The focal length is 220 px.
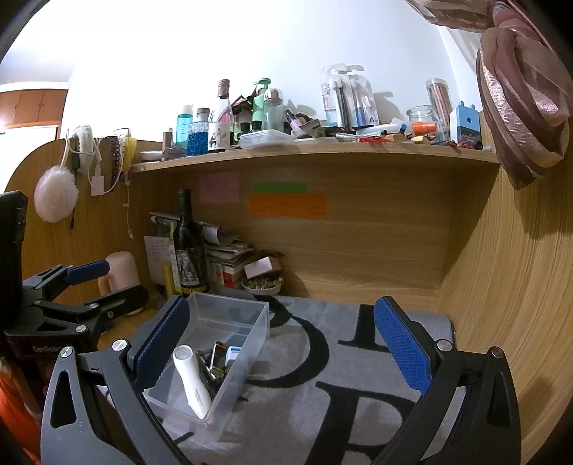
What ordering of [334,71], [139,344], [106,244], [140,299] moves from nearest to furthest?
[139,344], [140,299], [334,71], [106,244]

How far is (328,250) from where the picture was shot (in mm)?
545

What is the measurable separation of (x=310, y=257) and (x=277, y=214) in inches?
5.50

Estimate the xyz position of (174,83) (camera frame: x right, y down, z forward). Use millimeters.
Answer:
(-404, -586, 615)

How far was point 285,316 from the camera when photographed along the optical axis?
0.471 metres

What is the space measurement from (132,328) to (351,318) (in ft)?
1.651

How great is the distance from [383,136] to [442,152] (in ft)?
0.294

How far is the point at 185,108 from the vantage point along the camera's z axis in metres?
0.470

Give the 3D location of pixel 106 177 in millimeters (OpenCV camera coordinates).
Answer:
(-411, -141, 386)

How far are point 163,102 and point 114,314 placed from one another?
2.831ft

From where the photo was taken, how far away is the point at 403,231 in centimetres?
46.5

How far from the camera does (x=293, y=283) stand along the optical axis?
0.601 meters

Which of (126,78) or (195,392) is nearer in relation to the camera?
(195,392)

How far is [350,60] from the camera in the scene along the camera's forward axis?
419 millimetres

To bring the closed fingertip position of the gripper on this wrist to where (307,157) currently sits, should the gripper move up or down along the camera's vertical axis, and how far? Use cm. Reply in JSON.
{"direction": "up", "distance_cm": 16.7}

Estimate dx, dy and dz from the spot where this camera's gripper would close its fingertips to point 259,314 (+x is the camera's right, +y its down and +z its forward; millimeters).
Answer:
(-37, 95, 231)

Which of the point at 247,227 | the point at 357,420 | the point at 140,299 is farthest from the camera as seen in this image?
the point at 247,227

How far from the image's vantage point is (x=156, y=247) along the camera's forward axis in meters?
0.543

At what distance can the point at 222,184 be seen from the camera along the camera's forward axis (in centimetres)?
61.2

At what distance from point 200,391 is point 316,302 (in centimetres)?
35.0

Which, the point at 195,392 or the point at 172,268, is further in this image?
the point at 172,268

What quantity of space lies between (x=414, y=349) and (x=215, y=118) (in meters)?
0.465

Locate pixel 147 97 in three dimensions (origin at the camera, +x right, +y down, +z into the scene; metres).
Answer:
(-0.571, -0.602, 0.674)

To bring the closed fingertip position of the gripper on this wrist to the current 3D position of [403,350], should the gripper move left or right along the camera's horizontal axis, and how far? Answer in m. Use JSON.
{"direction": "right", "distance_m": 0.051}

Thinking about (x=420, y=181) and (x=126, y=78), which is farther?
(x=126, y=78)

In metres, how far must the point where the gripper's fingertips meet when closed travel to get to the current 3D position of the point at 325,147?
0.234

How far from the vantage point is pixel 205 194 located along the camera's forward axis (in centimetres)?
64.0
